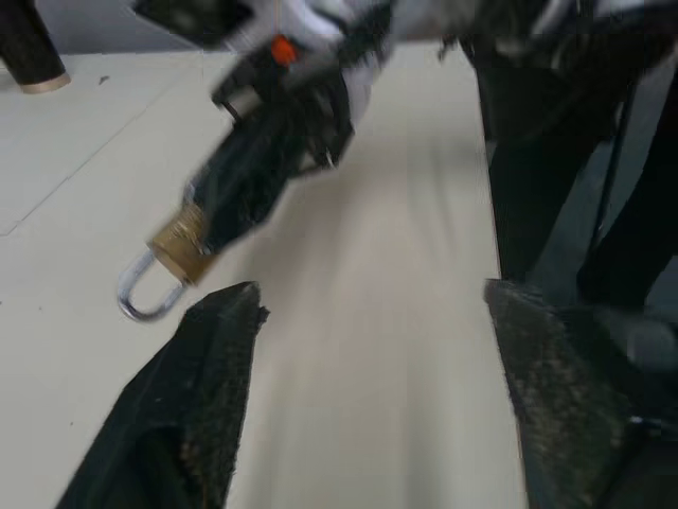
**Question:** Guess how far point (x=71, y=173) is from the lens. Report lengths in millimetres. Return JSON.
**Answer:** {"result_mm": 397}

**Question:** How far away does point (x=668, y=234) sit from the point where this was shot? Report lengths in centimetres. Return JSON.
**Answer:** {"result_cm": 82.7}

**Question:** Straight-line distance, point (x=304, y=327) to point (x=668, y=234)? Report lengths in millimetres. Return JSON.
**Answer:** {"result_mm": 911}

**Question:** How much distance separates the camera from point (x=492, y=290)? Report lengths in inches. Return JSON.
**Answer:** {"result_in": 4.0}

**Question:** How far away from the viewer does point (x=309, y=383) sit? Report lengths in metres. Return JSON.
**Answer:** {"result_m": 0.210}

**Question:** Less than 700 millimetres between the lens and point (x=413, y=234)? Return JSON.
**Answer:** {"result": true}

